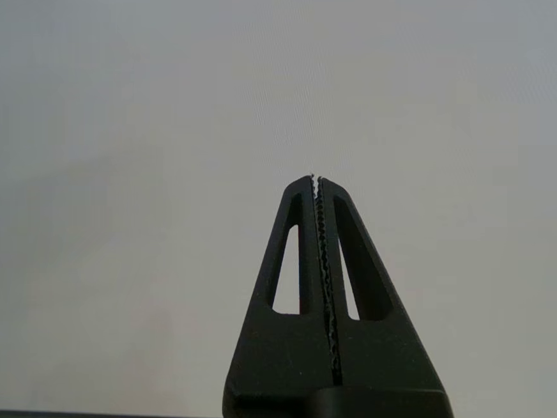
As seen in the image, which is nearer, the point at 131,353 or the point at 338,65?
the point at 338,65

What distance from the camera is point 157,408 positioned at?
0.458 meters

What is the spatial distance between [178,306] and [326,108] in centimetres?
21.6

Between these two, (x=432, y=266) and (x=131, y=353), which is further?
(x=131, y=353)

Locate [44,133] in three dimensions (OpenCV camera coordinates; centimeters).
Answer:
(-19.1, -6.1, 33.2)

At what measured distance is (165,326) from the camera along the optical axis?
0.388 meters

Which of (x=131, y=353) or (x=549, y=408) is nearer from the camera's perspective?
(x=549, y=408)

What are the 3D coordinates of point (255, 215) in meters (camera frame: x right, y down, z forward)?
(-0.019, 0.005, 0.329)

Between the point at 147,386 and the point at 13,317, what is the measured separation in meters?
0.163

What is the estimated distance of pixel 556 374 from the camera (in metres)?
0.318

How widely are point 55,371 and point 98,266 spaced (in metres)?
0.192

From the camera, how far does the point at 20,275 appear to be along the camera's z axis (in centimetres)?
40.3

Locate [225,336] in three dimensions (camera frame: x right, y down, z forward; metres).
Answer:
(-0.050, 0.118, 0.378)

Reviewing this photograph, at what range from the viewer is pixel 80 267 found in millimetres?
378

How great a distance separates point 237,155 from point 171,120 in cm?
5.9

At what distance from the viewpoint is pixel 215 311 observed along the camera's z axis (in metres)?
0.365

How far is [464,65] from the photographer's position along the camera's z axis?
319 mm

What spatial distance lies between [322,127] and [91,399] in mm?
418

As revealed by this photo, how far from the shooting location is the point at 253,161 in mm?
332

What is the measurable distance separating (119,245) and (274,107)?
0.585 feet

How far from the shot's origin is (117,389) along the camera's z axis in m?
0.459
